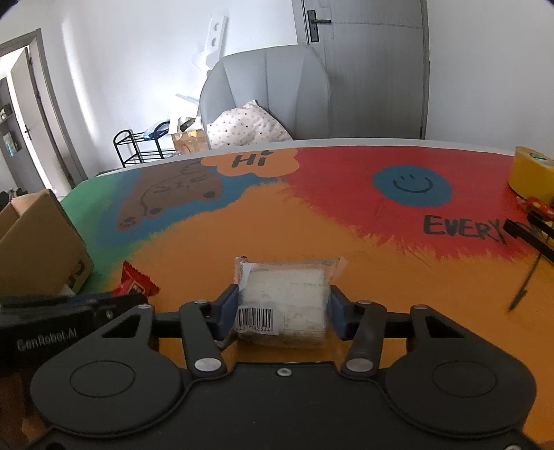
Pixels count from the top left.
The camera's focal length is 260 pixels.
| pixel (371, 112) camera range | 165.6 cm |
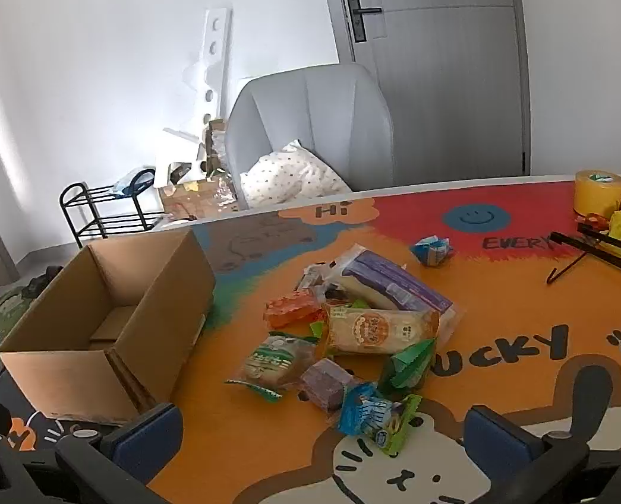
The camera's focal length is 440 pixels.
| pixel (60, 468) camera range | 7.3 cm |
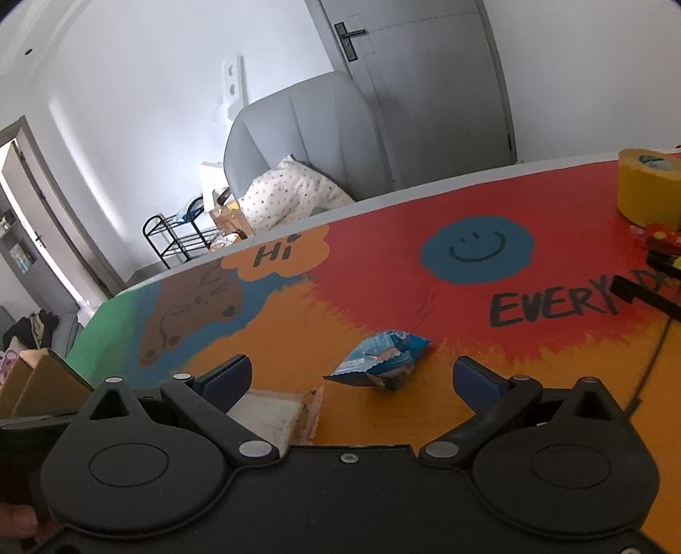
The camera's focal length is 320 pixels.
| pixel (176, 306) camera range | 35.8 cm |
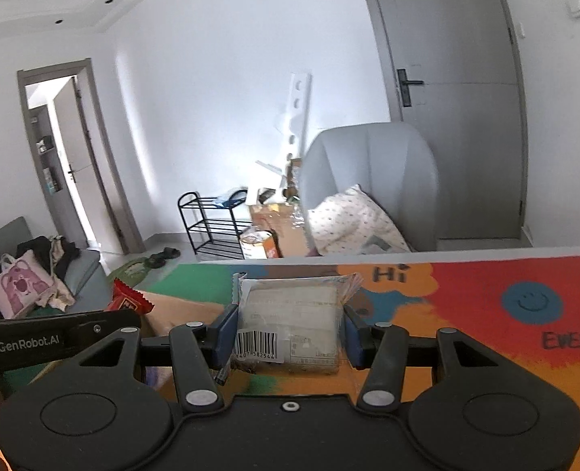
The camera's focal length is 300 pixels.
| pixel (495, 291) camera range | 34.1 cm |
